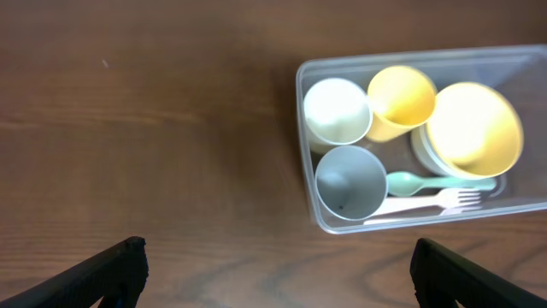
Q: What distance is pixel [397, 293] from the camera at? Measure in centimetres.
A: 33.9cm
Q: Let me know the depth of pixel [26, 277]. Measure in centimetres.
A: 32.1cm
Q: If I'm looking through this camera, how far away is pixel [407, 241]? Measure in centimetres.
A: 35.7cm
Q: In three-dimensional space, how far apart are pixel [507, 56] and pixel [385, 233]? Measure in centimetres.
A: 26.1cm
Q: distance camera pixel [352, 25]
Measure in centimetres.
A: 44.4cm
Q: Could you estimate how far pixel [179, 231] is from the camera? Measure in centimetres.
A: 34.5cm
